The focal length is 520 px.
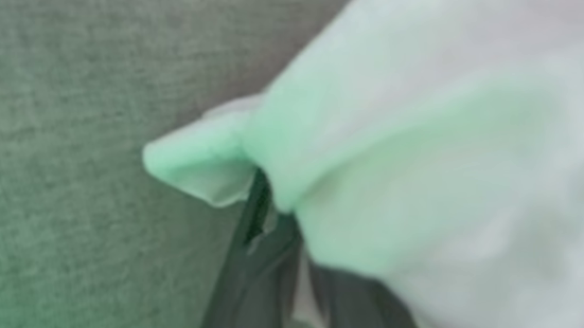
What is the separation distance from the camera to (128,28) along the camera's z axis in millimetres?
79

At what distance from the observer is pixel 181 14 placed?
8.0cm

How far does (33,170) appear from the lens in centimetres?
8.1

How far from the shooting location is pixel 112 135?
8.2 centimetres

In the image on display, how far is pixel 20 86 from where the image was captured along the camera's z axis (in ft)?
0.253
